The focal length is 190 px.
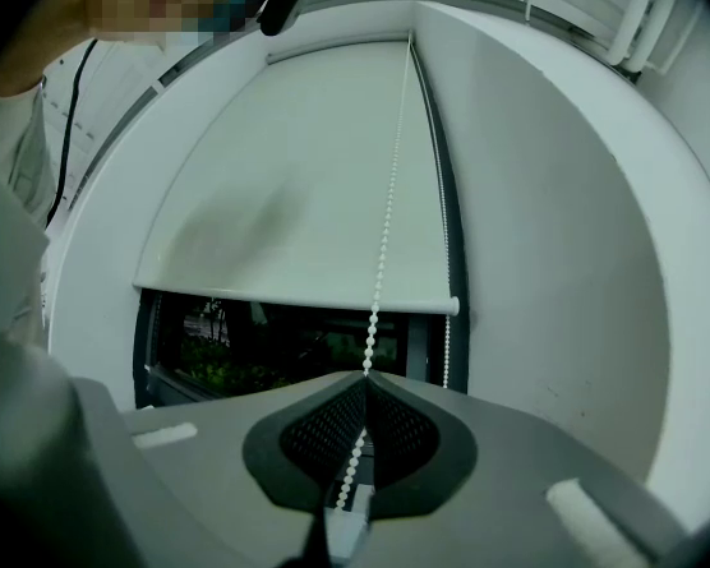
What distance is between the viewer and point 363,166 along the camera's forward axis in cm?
28.4

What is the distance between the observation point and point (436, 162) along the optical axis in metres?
0.27

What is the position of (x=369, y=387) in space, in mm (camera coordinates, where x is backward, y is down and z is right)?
(-97, 56, 7)

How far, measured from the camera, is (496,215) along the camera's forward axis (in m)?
0.16

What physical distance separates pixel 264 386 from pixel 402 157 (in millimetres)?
905

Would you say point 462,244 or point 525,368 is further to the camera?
point 462,244

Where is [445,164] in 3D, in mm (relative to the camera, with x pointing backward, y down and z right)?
(-291, -217, 158)

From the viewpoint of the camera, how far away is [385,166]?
0.913 feet

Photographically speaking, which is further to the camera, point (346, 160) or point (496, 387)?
point (346, 160)

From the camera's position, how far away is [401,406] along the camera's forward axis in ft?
0.24

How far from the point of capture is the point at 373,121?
0.32 meters

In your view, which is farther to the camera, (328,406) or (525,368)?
(525,368)

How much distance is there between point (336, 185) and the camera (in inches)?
11.02

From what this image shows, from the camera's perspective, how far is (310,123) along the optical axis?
0.35 metres

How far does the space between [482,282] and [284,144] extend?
434mm

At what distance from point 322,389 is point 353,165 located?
1.049 feet

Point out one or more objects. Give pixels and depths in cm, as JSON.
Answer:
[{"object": "cream fabric roller blind", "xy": [294, 175], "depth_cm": 30.3}]

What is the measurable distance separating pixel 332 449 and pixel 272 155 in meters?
0.45
